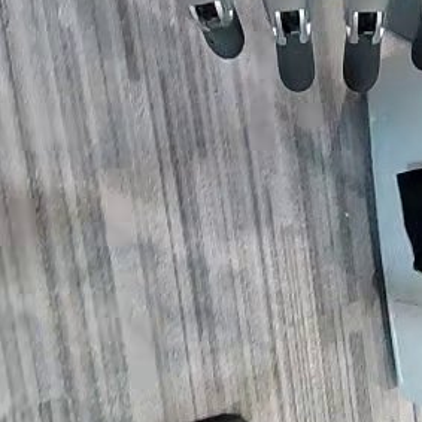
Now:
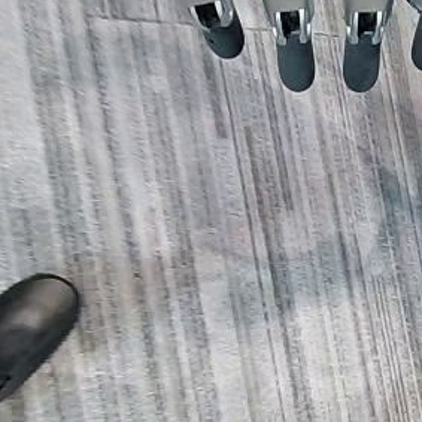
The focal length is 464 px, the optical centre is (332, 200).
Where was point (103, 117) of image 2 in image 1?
[5, 47]
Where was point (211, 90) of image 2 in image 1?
[124, 31]
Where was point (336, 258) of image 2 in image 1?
[247, 207]
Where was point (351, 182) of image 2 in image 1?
[266, 137]
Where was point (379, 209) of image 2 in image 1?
[292, 164]
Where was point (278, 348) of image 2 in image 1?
[184, 287]
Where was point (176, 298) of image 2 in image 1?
[80, 235]
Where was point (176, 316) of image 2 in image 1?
[80, 252]
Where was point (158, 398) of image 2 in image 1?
[59, 329]
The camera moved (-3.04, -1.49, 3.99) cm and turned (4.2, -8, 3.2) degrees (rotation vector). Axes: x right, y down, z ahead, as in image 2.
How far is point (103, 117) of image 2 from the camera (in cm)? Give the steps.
Match in image 1: (5, 47)
Lens distortion: small
Without the rotation = (5, 47) rotated by (-4.2, 8, -3.2) degrees = (93, 109)
Shift in x = 93 - 103 = -10 px
Pixels from centre = 93 - 332 = -239 px
Depth = (focal length * move right - pixels from centre * move ahead) / shift = (464 * (-3.04) - (-239) * 3.99) / (-10) = (-1410.56 - (-953.61)) / (-10) = -456.95 / (-10) = 45.7 cm
